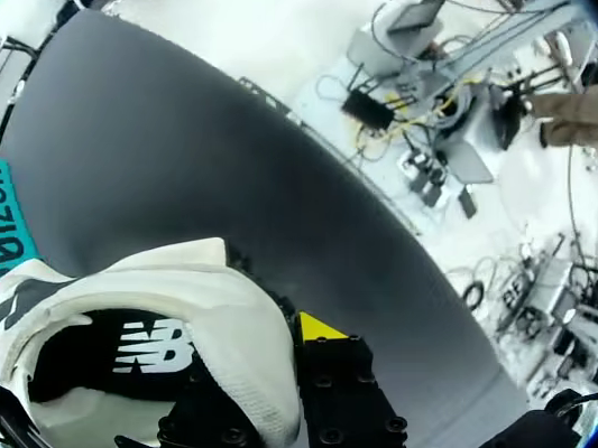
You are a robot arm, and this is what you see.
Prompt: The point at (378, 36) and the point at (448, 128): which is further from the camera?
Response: The point at (448, 128).

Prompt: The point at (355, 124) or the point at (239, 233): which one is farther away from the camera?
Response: The point at (355, 124).

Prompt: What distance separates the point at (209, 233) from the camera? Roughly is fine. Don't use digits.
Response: Two hundred twenty millimetres.

